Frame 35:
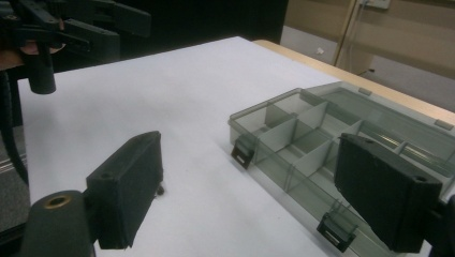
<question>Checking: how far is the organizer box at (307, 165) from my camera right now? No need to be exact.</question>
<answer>24 cm</answer>
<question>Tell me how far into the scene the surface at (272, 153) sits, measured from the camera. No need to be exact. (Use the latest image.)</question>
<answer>23 cm</answer>
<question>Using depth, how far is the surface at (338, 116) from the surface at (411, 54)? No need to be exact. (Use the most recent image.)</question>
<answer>144 cm</answer>
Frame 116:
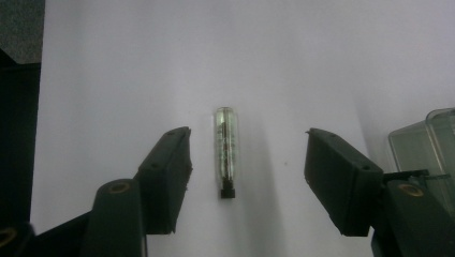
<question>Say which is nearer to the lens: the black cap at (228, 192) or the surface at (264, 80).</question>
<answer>The black cap at (228, 192)</answer>
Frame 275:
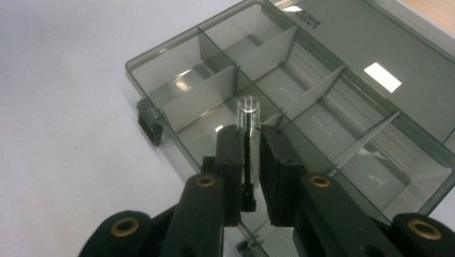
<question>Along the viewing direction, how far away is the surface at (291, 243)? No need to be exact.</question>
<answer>16 cm</answer>
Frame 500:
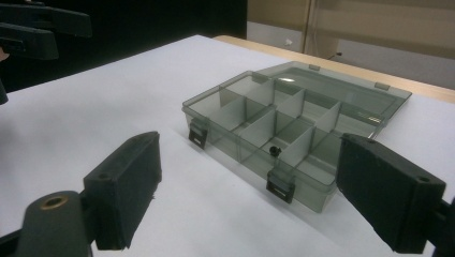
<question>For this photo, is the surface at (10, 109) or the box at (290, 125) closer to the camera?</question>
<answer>The box at (290, 125)</answer>
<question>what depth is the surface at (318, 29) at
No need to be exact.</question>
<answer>160 cm</answer>
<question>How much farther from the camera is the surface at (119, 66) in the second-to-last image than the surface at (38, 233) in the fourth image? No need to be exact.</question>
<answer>17 cm</answer>
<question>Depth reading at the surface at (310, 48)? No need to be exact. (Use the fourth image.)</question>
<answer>172 cm</answer>
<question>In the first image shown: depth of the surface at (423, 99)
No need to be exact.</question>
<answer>164 cm</answer>
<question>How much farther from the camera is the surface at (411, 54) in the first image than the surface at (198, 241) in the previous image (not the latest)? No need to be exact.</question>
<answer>128 cm</answer>
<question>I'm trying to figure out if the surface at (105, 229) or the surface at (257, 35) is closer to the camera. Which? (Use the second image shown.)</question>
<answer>The surface at (105, 229)</answer>
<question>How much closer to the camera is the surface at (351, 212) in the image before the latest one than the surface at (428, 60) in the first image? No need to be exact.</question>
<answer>122 cm</answer>
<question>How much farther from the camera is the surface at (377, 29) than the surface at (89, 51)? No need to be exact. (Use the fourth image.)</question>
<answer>60 cm</answer>
